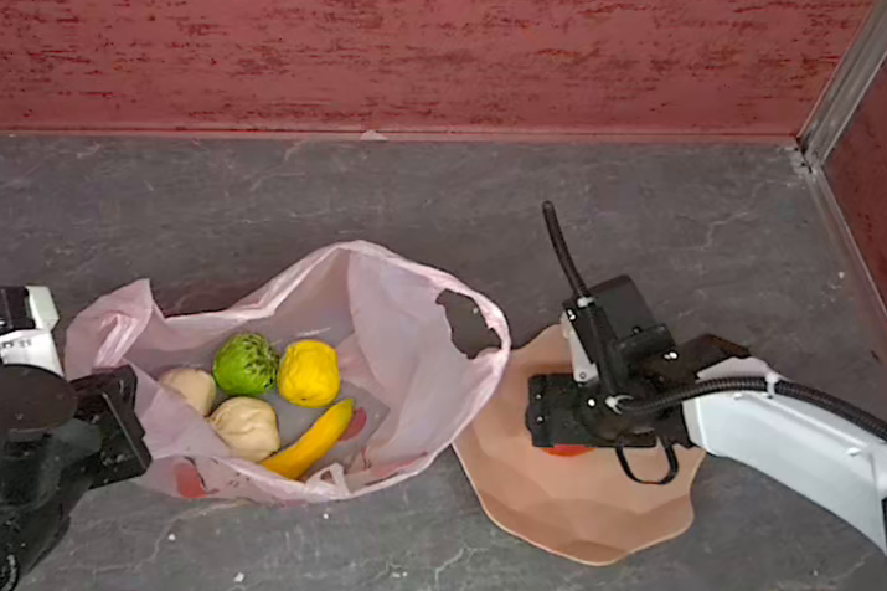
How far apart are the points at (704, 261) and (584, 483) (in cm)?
36.0
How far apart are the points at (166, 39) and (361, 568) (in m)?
0.678
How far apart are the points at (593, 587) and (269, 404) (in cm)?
36.4
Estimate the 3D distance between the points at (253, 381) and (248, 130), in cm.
44.6
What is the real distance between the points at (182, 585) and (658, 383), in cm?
49.5
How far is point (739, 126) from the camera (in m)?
1.272
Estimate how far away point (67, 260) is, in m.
1.106
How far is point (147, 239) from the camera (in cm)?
113.5
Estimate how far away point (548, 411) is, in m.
0.831
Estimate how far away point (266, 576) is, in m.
0.867
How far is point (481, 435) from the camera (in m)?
0.930
